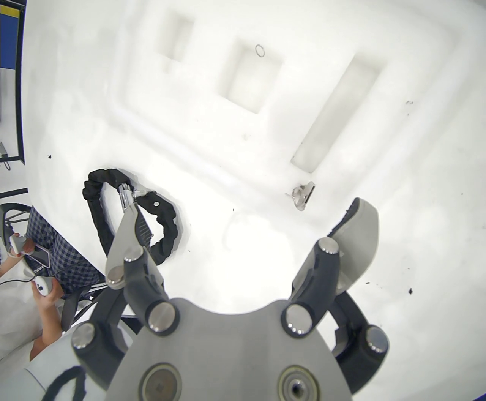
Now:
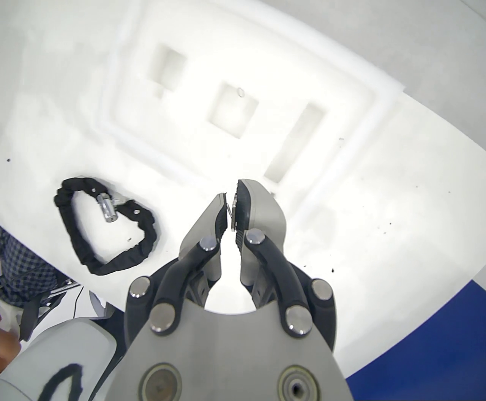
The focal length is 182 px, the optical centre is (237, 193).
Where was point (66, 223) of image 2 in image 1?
[94, 216]
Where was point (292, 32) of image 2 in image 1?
out of view
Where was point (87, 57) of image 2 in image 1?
[108, 43]
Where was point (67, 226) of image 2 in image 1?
[94, 220]
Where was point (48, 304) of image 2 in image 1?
[91, 298]
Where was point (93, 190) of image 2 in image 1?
[116, 180]
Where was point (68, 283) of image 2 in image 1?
hidden
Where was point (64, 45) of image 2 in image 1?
[89, 35]
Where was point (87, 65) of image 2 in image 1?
[109, 51]
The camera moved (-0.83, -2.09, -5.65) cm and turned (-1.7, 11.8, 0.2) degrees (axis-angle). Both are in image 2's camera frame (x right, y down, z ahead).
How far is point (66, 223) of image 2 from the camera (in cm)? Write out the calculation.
Same point in image 1: (94, 216)
Lens distortion: too large to triangulate
Depth ≈ 33.2 cm
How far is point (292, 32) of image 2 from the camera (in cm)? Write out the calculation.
Same point in image 1: out of view, so can't triangulate
Depth ≈ 17.3 cm
